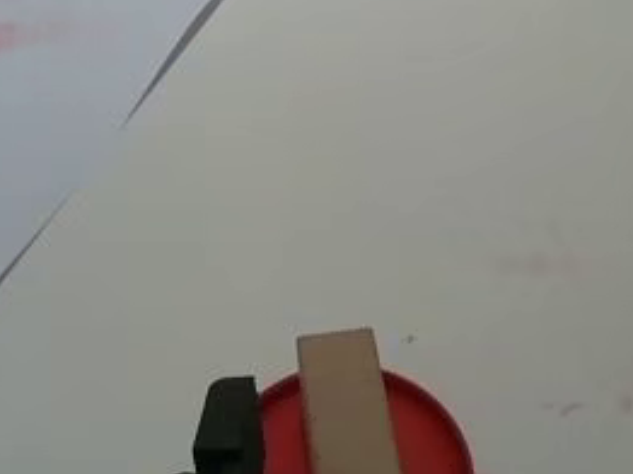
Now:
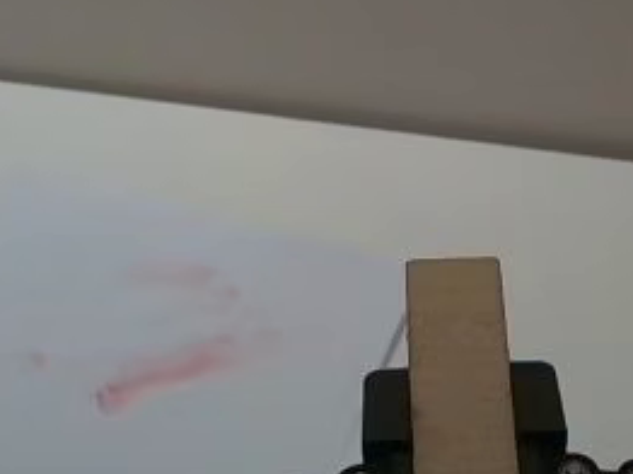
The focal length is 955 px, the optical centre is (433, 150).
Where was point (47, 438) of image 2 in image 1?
out of view
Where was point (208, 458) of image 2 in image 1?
out of view
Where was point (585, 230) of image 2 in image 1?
out of view
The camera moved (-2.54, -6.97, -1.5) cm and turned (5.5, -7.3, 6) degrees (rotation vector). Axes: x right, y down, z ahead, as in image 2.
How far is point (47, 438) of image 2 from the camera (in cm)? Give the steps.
Same point in image 1: out of view, so can't triangulate
Estimated depth: about 33.9 cm
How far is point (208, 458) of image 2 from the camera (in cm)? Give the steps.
Same point in image 1: out of view, so can't triangulate
Estimated depth: about 33.0 cm
